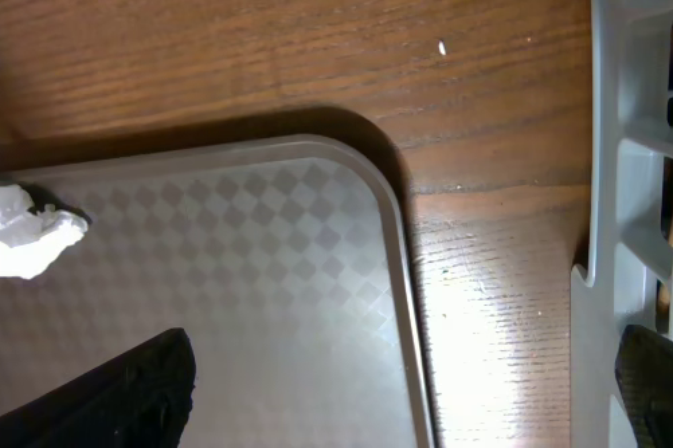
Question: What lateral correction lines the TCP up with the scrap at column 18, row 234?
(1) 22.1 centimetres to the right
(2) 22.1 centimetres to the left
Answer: 2

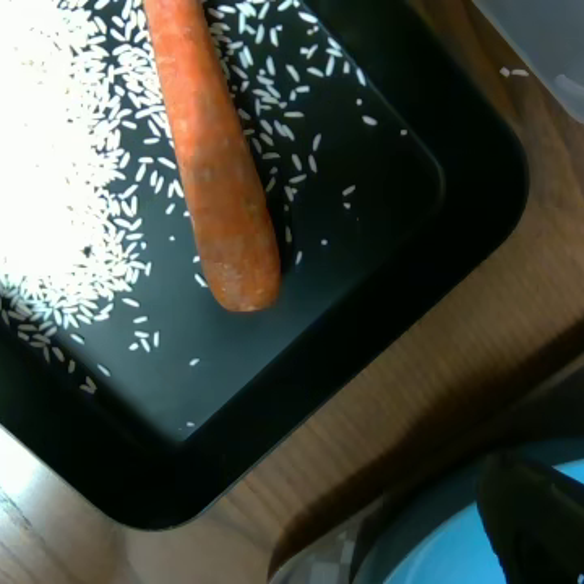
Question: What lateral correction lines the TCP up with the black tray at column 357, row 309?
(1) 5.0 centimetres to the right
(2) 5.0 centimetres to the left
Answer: 1

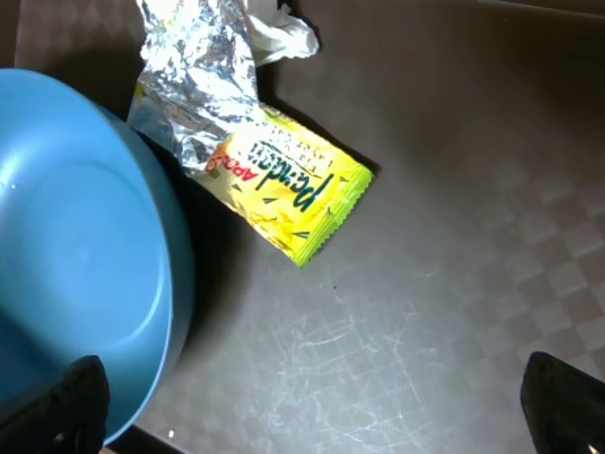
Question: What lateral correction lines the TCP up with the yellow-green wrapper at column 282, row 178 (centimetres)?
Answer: 1.2 centimetres to the left.

